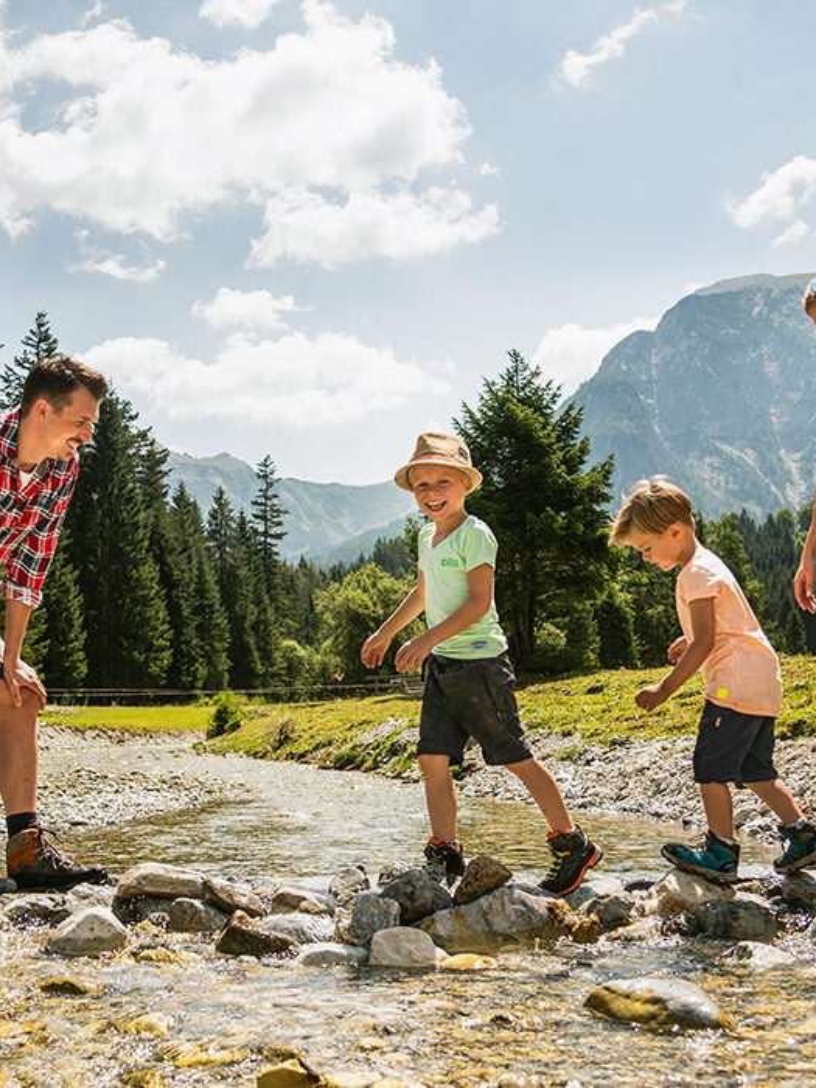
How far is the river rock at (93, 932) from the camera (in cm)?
464.1
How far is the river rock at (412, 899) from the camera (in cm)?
488.3
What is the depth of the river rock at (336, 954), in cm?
439.8
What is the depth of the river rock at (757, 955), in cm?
407.0
